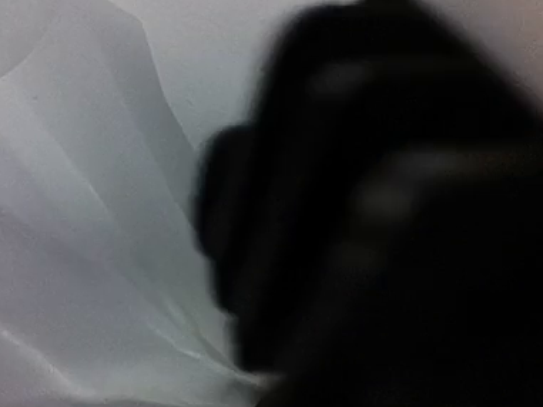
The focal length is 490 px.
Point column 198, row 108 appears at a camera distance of 0.227 metres.
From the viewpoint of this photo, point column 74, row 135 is 0.209 metres away.
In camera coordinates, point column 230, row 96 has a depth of 0.234 metres.
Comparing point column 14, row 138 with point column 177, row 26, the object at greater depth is point column 177, row 26.
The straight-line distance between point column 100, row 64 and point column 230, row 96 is 0.067 metres.
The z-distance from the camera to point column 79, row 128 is 0.210 metres.
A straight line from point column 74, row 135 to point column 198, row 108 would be 0.060 metres long.
